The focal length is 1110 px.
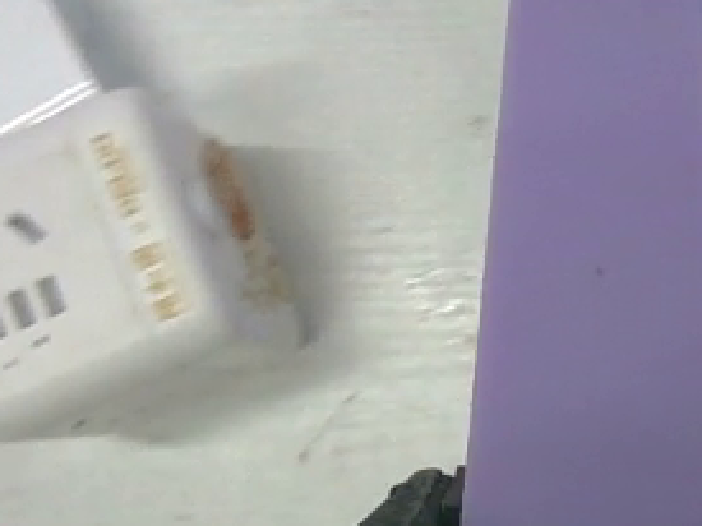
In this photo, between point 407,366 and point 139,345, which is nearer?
point 139,345

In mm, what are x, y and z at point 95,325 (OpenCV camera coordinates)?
(-47, 13, 230)

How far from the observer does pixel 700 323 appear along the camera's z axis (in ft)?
0.431

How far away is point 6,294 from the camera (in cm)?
23.5

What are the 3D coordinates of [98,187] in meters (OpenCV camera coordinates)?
(-0.047, -0.014, 0.233)

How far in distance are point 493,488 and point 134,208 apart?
127 mm

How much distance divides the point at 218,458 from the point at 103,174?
3.22 inches

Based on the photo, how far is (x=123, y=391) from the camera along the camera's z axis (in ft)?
0.775

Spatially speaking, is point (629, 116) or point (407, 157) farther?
point (407, 157)

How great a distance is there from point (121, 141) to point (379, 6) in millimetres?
84

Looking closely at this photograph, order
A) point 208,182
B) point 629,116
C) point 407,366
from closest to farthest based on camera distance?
point 629,116
point 208,182
point 407,366

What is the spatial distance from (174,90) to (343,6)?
4.7 cm

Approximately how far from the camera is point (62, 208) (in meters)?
0.235

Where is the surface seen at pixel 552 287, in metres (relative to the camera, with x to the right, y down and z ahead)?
(0.025, 0.003, 0.138)

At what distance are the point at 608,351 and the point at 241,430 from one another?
0.163m

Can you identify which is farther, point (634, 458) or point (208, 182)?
point (208, 182)

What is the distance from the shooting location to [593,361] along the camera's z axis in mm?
131

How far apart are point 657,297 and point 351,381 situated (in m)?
0.149

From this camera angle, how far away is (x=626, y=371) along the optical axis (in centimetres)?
12.9

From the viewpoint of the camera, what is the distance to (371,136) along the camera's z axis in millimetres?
283

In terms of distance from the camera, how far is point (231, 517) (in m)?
0.279

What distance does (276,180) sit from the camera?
287 mm

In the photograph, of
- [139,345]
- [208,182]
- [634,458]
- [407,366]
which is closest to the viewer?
[634,458]
